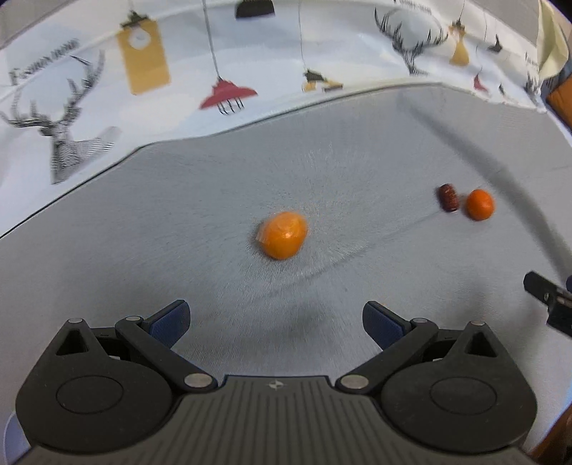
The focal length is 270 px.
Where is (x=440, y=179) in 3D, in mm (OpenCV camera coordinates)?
(193, -70, 269)

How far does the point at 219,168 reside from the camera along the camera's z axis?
0.867 feet

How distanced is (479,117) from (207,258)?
0.498 meters

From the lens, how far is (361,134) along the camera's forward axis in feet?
0.968

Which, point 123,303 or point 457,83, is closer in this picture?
point 123,303

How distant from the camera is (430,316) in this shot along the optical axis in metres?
0.196

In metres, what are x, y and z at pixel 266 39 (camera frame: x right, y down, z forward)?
(-0.017, -0.292, 0.310)

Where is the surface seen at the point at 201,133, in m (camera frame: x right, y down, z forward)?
(-0.091, -0.124, 0.289)

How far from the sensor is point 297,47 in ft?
1.088

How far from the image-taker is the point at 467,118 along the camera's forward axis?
0.328 meters

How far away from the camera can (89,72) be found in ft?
0.822

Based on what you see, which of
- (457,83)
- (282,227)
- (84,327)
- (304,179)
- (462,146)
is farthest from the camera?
(457,83)

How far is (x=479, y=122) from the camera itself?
1.086 feet

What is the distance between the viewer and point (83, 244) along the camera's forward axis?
0.219 metres

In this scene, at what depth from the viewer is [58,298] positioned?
190mm

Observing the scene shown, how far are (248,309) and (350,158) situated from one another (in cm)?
19.2

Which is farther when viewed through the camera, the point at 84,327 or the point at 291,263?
the point at 291,263

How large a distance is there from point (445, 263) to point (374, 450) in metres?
0.233

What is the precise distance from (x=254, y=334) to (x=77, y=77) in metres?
0.412

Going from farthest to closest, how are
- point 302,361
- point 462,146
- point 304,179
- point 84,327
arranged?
1. point 462,146
2. point 304,179
3. point 302,361
4. point 84,327

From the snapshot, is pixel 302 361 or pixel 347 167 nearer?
pixel 302 361

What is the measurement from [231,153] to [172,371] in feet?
0.816

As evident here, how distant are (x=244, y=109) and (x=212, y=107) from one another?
4.4 centimetres
